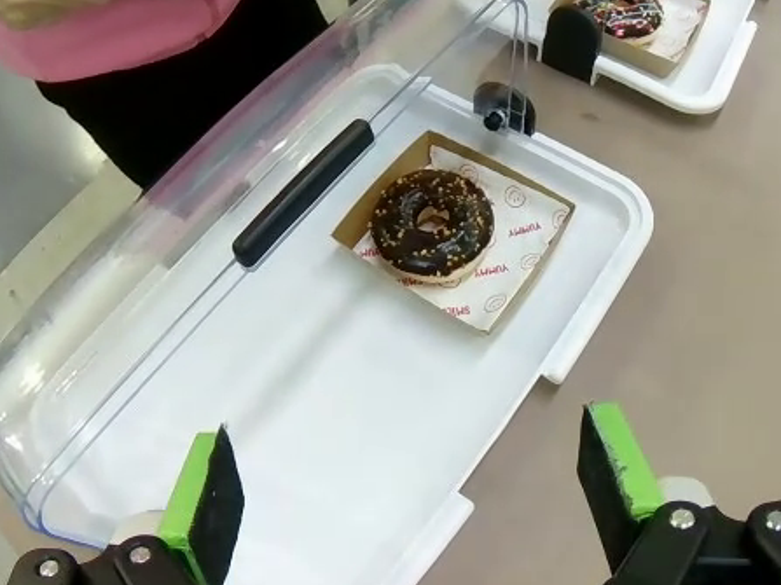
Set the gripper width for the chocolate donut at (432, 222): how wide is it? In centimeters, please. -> Approximately 9.1 cm.
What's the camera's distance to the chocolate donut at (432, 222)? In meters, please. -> Approximately 0.480 m.
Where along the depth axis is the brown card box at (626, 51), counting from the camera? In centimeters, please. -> Approximately 56.5 cm.
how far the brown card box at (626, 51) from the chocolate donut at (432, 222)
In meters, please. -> Approximately 0.272 m.
